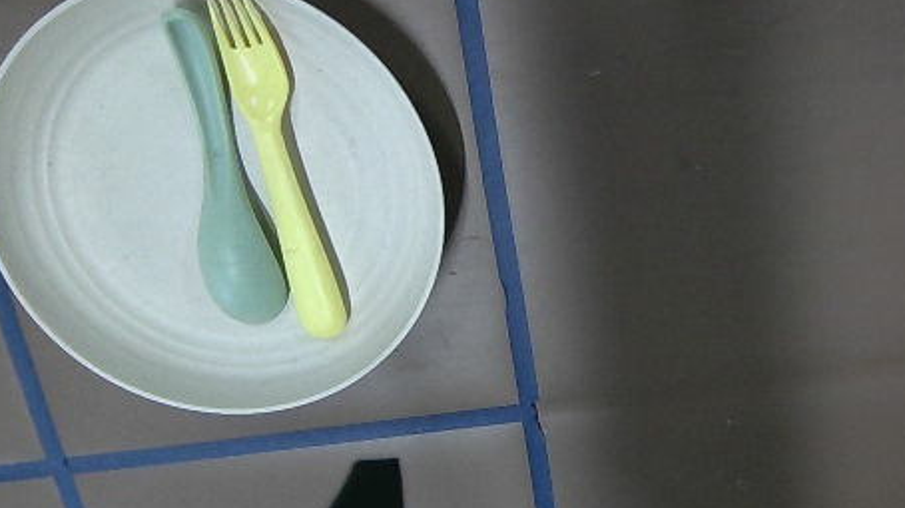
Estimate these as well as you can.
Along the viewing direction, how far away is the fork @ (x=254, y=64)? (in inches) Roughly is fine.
I'd say 15 inches.

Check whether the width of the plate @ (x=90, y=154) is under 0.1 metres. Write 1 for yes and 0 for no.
0

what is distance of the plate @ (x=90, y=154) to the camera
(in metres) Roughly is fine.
0.41 metres or so.

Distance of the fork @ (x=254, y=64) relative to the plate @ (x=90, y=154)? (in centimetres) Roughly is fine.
Around 10 centimetres, point to point.

